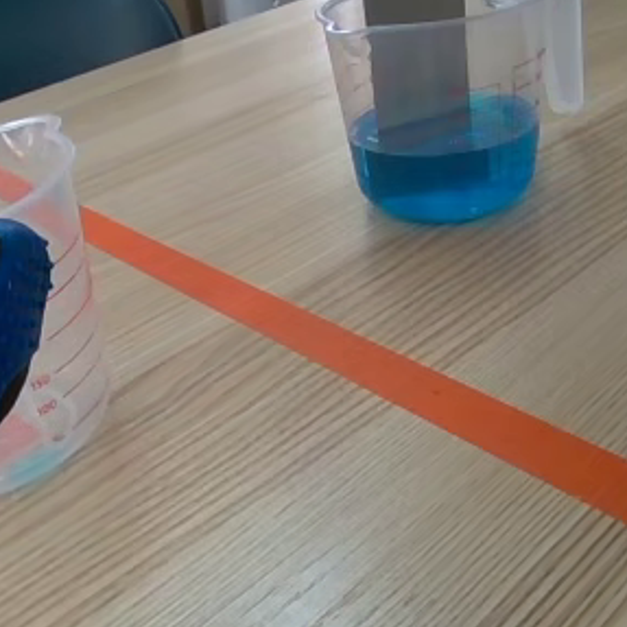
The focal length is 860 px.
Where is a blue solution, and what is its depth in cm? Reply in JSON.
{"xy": [459, 169], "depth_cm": 33.2}
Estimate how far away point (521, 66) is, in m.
0.319
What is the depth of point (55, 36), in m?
0.707
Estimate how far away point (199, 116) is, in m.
0.535
